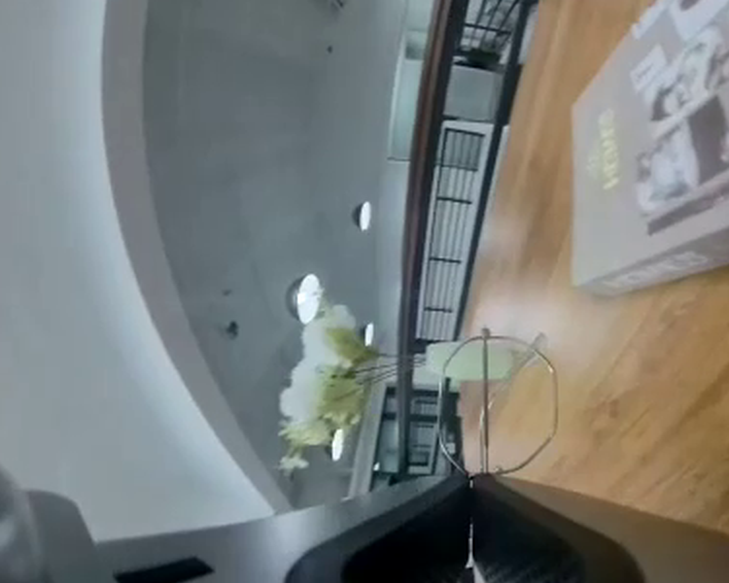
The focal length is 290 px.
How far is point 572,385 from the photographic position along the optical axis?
7.94 inches

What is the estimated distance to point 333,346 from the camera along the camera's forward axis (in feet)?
1.068

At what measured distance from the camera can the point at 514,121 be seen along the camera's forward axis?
0.545 metres

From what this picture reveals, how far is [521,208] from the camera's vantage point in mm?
423

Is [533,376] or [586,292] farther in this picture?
[533,376]

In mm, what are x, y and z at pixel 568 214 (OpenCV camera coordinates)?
(206, -90, 259)

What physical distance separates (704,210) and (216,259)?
386.3 cm

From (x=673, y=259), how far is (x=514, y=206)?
1.395 ft

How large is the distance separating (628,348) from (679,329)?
46 millimetres

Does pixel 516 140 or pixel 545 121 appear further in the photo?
pixel 516 140

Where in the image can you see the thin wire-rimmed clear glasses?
(512,409)

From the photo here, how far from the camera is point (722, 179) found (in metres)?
0.056

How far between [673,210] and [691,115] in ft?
0.154

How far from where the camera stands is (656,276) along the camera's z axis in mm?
110

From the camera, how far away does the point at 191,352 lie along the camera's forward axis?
1.599m

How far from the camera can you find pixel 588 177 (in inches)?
6.47

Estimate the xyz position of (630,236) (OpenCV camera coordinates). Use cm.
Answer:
(13.3, -3.5, 11.2)

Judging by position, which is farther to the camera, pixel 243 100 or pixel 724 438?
pixel 243 100
